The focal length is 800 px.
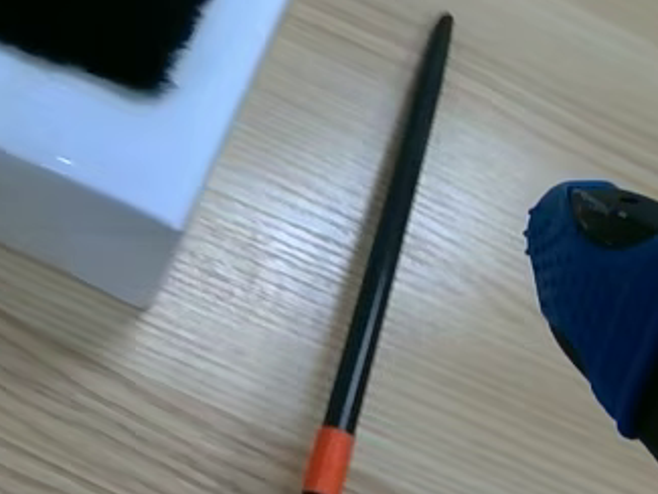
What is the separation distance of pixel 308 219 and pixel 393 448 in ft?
0.291

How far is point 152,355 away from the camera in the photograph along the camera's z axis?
27.1 cm

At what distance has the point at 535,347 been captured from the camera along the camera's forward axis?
318 mm

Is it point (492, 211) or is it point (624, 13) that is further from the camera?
point (624, 13)

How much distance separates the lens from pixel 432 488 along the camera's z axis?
0.287 m

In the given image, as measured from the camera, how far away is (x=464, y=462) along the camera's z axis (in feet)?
0.964

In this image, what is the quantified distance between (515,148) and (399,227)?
0.081 meters

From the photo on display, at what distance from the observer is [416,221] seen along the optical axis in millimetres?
319

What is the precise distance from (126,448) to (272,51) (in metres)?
0.166

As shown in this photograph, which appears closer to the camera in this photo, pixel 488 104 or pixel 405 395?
pixel 405 395

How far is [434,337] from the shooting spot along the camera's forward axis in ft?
1.005

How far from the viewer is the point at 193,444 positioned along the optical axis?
0.267 metres

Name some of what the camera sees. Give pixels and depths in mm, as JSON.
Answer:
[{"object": "black charging rod", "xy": [371, 318], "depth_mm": 274}]

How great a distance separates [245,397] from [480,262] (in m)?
0.110

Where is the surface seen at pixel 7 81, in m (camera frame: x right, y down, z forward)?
(-0.085, -0.044, 0.202)

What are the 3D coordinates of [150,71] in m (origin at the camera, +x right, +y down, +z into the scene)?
(-0.049, -0.048, 0.213)

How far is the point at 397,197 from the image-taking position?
0.303m

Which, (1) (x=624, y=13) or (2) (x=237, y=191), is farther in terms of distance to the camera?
(1) (x=624, y=13)
